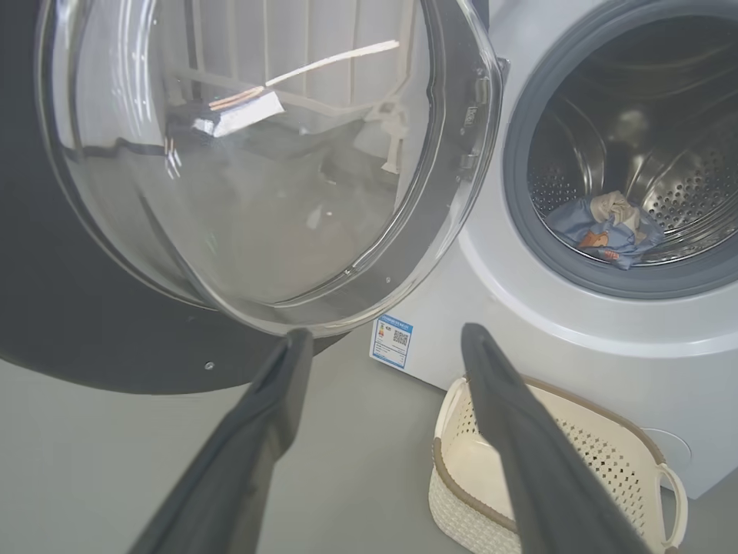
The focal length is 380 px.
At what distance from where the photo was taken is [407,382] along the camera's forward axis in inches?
26.66

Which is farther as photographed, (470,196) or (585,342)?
(585,342)

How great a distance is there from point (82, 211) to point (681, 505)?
2.006 ft

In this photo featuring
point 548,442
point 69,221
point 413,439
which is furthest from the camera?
point 413,439

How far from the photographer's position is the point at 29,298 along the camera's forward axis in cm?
19.4

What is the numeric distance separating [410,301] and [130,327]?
0.40m

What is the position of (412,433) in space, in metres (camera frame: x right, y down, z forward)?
(0.069, 0.246, 0.588)

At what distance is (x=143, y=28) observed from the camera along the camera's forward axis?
0.15 m

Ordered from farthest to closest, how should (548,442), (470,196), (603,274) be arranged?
(603,274)
(470,196)
(548,442)

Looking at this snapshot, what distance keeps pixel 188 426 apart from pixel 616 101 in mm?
837

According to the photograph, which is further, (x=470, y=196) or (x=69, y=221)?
(x=470, y=196)

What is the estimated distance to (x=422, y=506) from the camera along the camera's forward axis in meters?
0.49

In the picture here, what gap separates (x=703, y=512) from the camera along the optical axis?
0.50 meters

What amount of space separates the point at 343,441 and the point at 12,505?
40.7cm

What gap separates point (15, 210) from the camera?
173mm

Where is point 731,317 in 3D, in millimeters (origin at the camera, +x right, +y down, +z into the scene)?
(419, 47, 391)

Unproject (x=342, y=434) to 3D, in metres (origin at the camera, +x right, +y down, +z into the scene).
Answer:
(-0.039, 0.239, 0.577)

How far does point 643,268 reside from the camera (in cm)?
45.2

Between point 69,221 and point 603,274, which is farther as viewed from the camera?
point 603,274

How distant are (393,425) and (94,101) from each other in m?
0.56

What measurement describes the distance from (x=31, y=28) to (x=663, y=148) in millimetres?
781

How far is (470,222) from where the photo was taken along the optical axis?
0.49m

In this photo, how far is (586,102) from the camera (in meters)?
0.58
